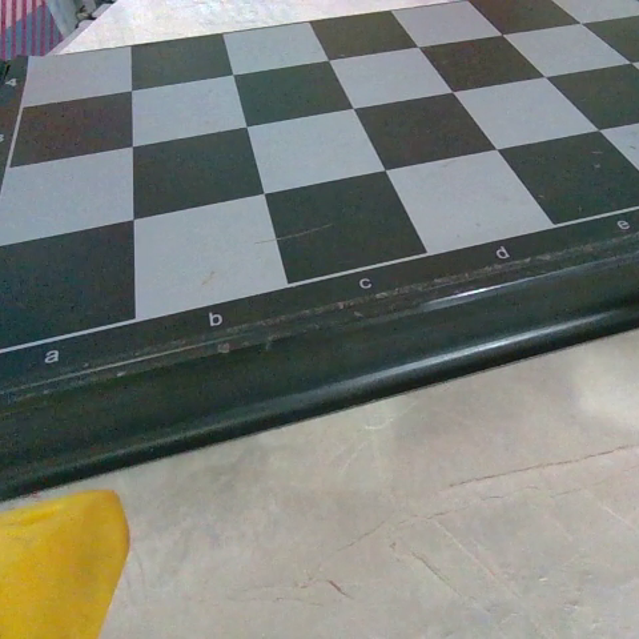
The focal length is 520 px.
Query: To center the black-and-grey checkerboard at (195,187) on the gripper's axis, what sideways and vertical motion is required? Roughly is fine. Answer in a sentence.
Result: In the gripper's own frame, pointing the fingers straight at the black-and-grey checkerboard at (195,187) calls for a shift of 6 cm left and 4 cm up.
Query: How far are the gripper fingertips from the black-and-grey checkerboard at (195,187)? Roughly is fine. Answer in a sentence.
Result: Measured at the fingertips, my distance to the black-and-grey checkerboard at (195,187) is 13 cm.
